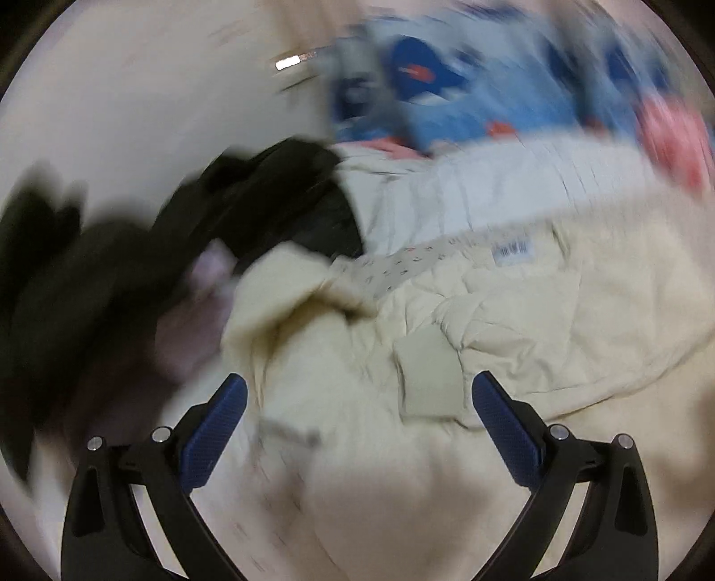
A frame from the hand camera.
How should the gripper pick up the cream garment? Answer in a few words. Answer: Pinch a fold and lift gently.
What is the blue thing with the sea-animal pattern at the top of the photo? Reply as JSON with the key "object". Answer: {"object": "printed fabric"}
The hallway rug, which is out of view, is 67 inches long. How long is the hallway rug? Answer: The hallway rug is 67 inches long.
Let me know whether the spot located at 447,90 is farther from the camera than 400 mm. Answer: Yes
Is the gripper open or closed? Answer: The gripper is open.
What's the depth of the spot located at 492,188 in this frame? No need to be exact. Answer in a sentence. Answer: That's 493 mm.
